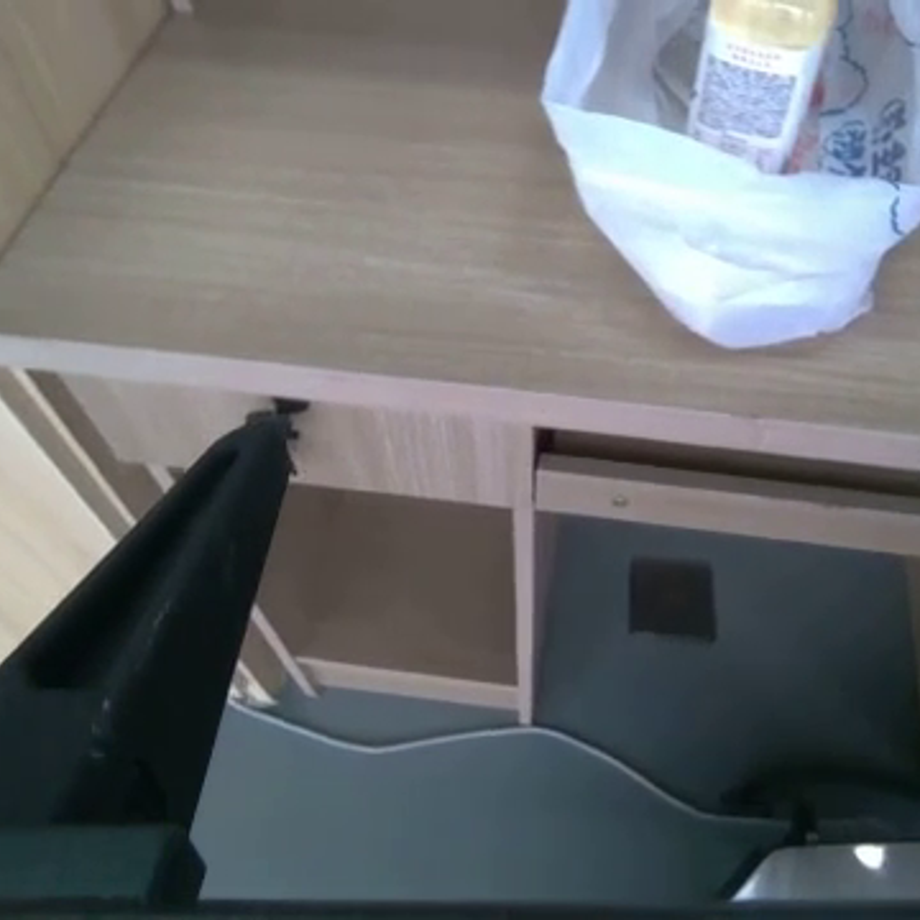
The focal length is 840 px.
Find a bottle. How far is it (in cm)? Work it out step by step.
Location: (767, 93)
Edges: (701, 58), (811, 89)
Apparent size = √((811 − 701)² + (89 − 58)²) = 114 px
True size ≈ 5.7 cm
Distance from the camera = focal length × true size ÷ apparent size = 840 × 5.7 ÷ 114 = 42.0 cm
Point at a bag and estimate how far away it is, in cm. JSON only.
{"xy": [755, 246], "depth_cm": 41.2}
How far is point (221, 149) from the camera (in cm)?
51.8
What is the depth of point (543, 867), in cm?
93.1
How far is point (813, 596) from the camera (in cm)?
112.1
